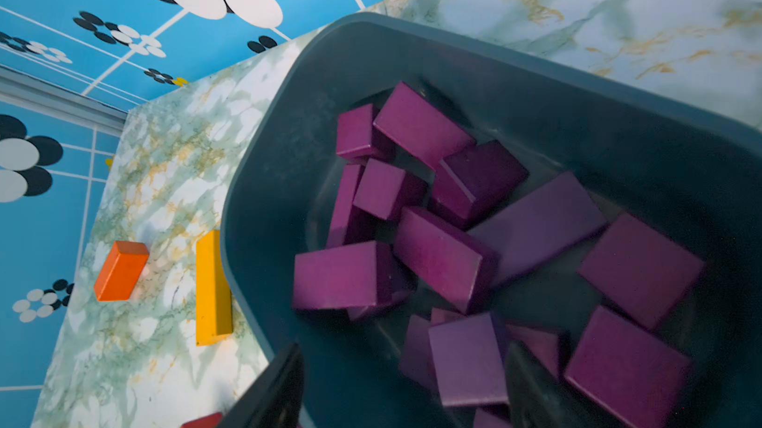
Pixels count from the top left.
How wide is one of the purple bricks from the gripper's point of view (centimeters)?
3.1 cm
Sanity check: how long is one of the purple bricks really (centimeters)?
5.4 cm
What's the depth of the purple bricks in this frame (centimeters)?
15.3 cm
